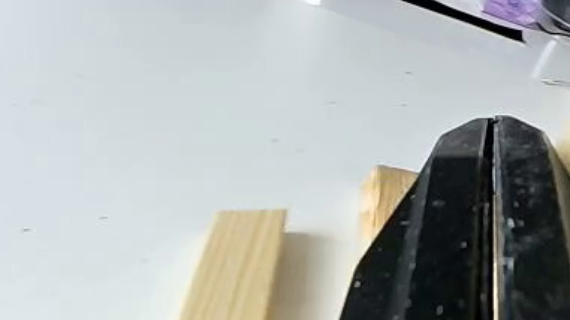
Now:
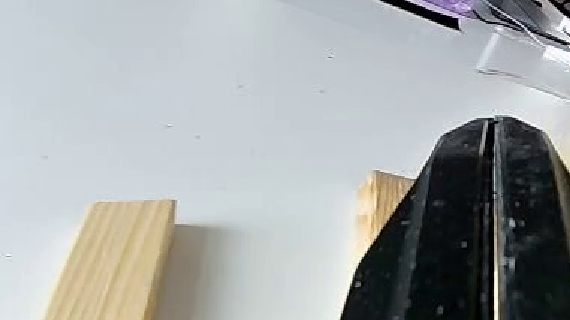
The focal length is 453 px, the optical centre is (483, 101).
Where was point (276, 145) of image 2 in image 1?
[366, 159]
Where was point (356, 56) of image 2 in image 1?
[433, 71]
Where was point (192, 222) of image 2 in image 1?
[299, 229]
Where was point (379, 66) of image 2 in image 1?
[454, 81]
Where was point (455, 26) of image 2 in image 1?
[519, 37]
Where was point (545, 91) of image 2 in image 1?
out of view
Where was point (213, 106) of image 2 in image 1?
[310, 123]
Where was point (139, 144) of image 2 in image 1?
[250, 158]
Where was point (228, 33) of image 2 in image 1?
[319, 54]
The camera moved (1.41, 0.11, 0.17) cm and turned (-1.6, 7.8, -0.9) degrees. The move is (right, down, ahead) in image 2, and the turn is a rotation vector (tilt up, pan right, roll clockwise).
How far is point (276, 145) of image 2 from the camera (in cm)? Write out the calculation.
In image 1: (366, 159)
Lens distortion: small
Without the rotation = (366, 159) rotated by (1.6, -7.8, 0.9) degrees = (297, 146)
Disparity in x = 297 − 276 = 21 px
Pixels from centre = 297 − 483 = -186 px
Depth = (focal length × move right − pixels from centre × move ahead) ÷ disparity = (453 × 1.41 − (-186) × 0.17) ÷ 21 = (638.73 − (-31.62)) ÷ 21 = 670.35 ÷ 21 = 31.9 cm
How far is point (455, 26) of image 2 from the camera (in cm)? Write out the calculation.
In image 1: (519, 37)
Lens distortion: small
Without the rotation = (519, 37) rotated by (1.6, -7.8, 0.9) degrees = (458, 24)
Disparity in x = 458 − 455 = 3 px, too small to triangulate
Depth ≈ 79.0 cm
